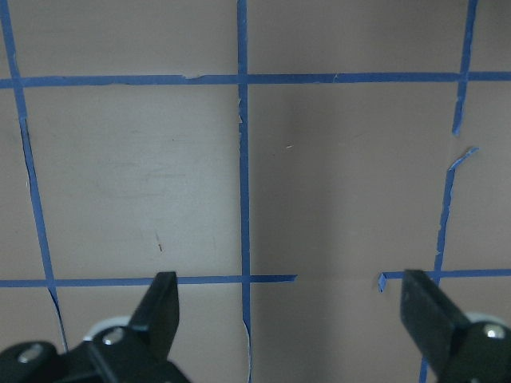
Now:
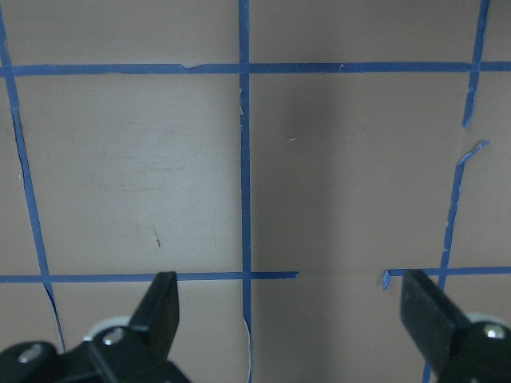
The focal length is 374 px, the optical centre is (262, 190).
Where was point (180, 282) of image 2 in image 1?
[180, 285]
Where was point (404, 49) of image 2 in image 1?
[395, 61]
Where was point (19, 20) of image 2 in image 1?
[28, 34]
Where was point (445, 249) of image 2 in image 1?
[438, 252]
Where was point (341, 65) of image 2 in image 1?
[335, 75]
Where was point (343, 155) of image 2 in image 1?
[338, 161]
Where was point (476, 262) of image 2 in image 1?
[468, 264]
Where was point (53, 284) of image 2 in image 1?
[58, 288]
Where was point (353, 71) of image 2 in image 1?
[346, 81]
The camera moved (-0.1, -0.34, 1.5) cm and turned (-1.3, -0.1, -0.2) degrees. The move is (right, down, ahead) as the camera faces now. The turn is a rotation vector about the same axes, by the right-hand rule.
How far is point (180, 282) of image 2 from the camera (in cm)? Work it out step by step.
Match in image 1: (180, 285)
Lens distortion: small
Corrected for the turn = (180, 285) rotated by (1.3, 0.1, 0.2) degrees = (181, 276)
Shift in y = 276 − 282 = -6 px, too small to triangulate
Depth by eye ≈ 44.8 cm
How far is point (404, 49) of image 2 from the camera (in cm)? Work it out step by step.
Match in image 1: (395, 61)
Lens distortion: small
Corrected for the turn = (395, 61) rotated by (1.3, 0.1, 0.2) degrees = (397, 52)
Shift in x = 397 − 404 = -7 px, too small to triangulate
Depth by eye ≈ 37.6 cm
